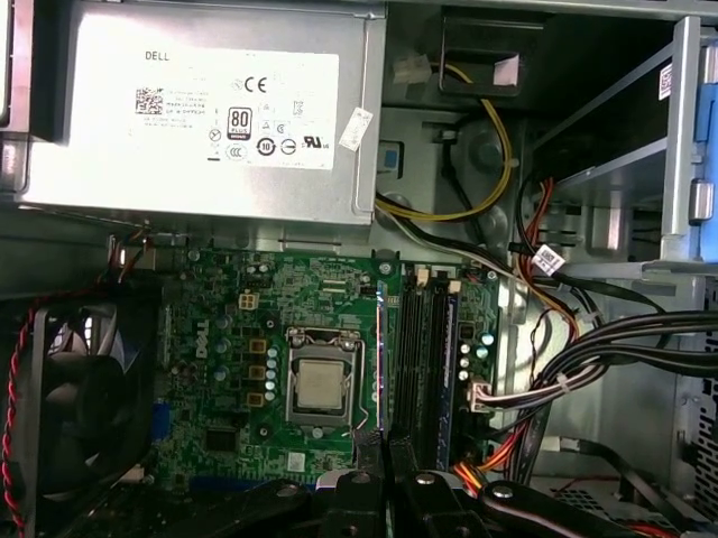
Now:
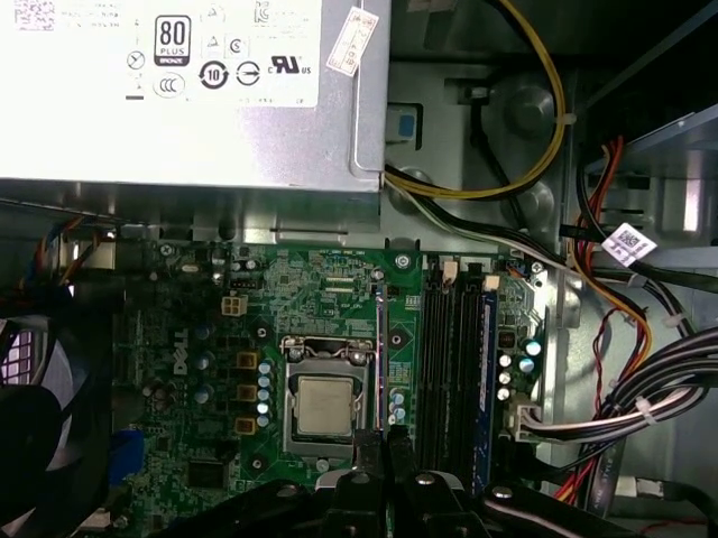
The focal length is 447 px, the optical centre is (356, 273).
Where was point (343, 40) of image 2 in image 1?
[350, 128]
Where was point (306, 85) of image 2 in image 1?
[326, 155]
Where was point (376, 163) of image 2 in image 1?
[369, 206]
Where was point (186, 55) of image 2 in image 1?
[248, 133]
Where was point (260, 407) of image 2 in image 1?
[268, 384]
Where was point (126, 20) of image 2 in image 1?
[209, 109]
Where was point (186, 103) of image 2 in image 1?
[247, 164]
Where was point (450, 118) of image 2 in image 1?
[425, 153]
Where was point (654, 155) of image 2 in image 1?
[577, 191]
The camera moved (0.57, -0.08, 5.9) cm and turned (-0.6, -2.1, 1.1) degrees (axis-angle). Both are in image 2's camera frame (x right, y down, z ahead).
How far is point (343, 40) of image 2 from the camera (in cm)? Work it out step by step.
Same point in image 1: (350, 128)
Lens distortion: small
Without the rotation = (350, 128) rotated by (0.6, 2.1, -1.1) degrees = (364, 123)
Disparity in y = 123 − 40 = 83 px
Pixels from centre = 123 − 273 = -150 px
Depth = (focal length × move down − pixels from centre × move ahead) ÷ disparity = (447 × (-0.08) − (-150) × 5.9) ÷ 83 = (-35.76 − (-885)) ÷ 83 = 849.24 ÷ 83 = 10.2 cm
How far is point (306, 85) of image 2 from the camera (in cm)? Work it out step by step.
Same point in image 1: (326, 155)
Lens distortion: small
Without the rotation = (326, 155) rotated by (0.6, 2.1, -1.1) degrees = (340, 151)
Disparity in y = 151 − 85 = 66 px
Pixels from centre = 151 − 273 = -122 px
Depth = (focal length × move down − pixels from centre × move ahead) ÷ disparity = (447 × (-0.08) − (-122) × 5.9) ÷ 66 = (-35.76 − (-719.8)) ÷ 66 = 684.04 ÷ 66 = 10.4 cm
